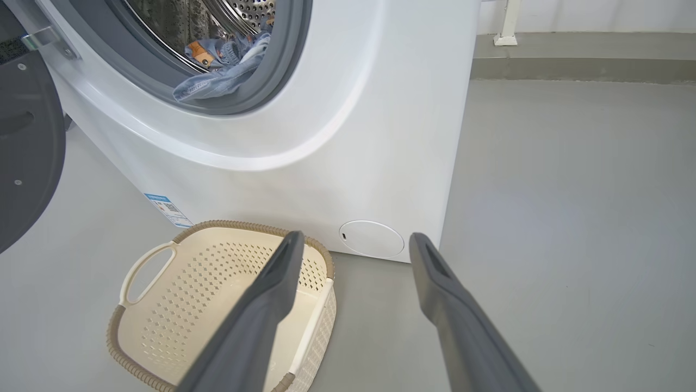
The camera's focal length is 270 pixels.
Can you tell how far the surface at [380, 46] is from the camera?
22 centimeters
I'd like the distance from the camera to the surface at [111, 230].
65 centimeters
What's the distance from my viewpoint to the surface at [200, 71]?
38 centimeters
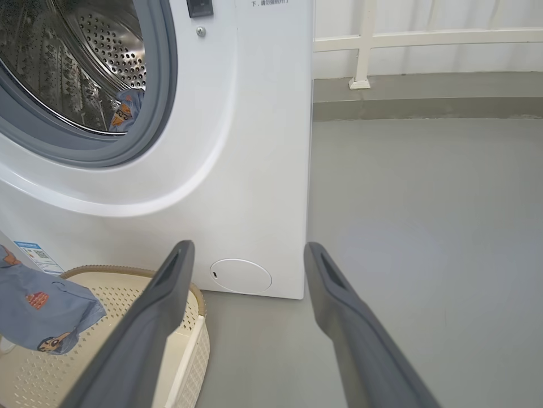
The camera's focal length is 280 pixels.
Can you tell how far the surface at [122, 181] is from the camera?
37 centimeters
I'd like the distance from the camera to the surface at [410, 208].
66 centimeters
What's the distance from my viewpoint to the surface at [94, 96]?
51 centimeters
